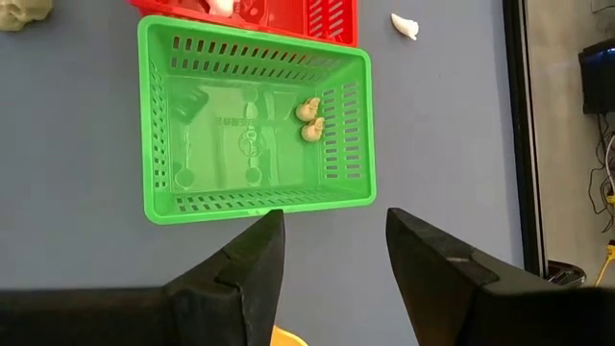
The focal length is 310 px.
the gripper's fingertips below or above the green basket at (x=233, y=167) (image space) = below
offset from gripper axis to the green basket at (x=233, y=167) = 65mm left, 25mm down
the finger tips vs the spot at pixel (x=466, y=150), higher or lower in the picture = lower
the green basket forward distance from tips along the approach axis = 129mm
